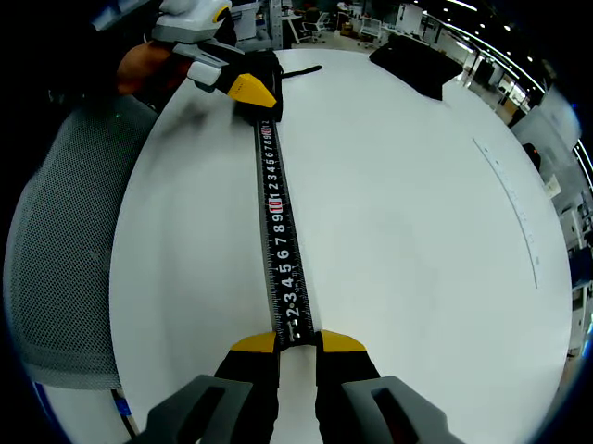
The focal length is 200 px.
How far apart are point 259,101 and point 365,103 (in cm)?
15.5

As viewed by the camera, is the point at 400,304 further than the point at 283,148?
No

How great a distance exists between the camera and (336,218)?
158 millimetres

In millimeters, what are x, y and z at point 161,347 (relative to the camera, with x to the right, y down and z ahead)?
(-116, 97, 116)

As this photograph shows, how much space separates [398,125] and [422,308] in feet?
0.729

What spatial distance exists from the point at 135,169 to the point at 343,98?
1.009 feet

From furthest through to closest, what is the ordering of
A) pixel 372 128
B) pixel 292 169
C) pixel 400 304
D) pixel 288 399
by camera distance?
pixel 372 128, pixel 292 169, pixel 400 304, pixel 288 399

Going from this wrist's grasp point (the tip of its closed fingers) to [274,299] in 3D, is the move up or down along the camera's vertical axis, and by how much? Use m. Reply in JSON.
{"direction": "up", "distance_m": 0.022}

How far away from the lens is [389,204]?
0.164 meters

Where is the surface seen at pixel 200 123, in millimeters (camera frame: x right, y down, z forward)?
(-140, -158, 223)

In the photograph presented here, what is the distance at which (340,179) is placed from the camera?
17.2cm

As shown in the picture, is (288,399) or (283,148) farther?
(283,148)

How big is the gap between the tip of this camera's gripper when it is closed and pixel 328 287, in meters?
0.032

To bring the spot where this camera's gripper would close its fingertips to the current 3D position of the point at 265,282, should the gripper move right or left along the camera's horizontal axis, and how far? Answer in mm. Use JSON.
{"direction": "left", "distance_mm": 28}

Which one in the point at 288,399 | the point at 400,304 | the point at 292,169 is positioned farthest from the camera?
the point at 292,169

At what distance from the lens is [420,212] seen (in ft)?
0.530

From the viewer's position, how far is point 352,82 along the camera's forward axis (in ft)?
0.806

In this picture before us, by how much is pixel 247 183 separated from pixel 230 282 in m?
0.090

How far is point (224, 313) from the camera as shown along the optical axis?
0.130 metres

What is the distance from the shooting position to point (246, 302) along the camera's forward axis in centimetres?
13.4

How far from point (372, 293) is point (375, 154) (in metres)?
0.142

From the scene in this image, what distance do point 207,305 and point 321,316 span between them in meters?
0.087

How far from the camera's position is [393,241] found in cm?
15.1

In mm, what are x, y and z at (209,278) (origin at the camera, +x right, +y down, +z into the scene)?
(-69, 35, 140)

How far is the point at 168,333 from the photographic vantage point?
0.398ft

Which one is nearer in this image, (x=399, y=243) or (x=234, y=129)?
(x=399, y=243)

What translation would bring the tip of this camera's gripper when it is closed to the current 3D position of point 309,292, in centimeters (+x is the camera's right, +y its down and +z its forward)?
(0.3, -1.9, 1.2)
